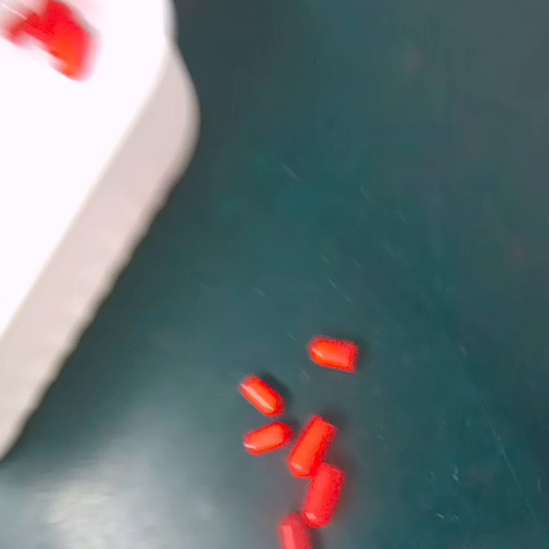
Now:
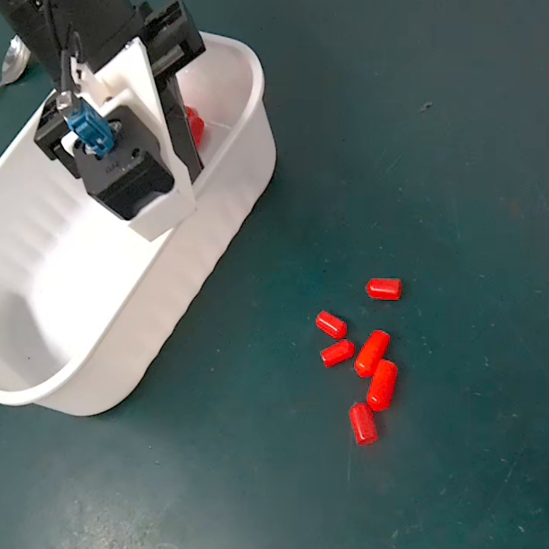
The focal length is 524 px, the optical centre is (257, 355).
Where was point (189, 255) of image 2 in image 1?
[69, 285]
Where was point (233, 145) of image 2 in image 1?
[124, 133]
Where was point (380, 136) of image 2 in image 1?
[347, 95]
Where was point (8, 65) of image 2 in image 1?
out of view
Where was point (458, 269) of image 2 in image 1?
[434, 331]
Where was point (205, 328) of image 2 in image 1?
[100, 368]
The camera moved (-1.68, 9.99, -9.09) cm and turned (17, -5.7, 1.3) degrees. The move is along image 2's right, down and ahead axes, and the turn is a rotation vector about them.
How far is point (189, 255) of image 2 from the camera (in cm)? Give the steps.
Match in image 1: (69, 285)
Lens distortion: small, but non-square pixels can throw off triangulation
Estimated depth: about 32.0 cm
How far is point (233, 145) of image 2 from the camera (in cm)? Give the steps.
Match in image 1: (124, 133)
Lens distortion: small, but non-square pixels can throw off triangulation
Estimated depth: about 30.9 cm
